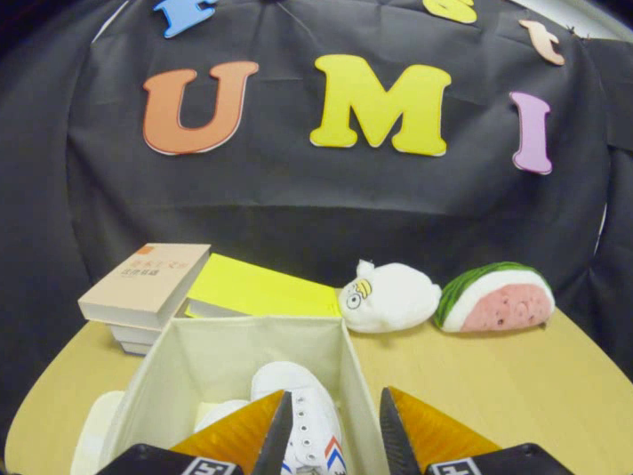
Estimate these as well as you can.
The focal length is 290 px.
Can you estimate how wide the white plush toy at (388, 301) actually is? Answer in cm. Answer in JSON.
=> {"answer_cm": 18.1}
Depth reading at the watermelon-slice plush at (499, 296)? Answer in cm. Answer in JSON.
=> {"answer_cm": 48.0}
What's the z-distance of the storage box at (207, 356) from the camera? Answer in cm. Answer in JSON.
=> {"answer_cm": 28.5}
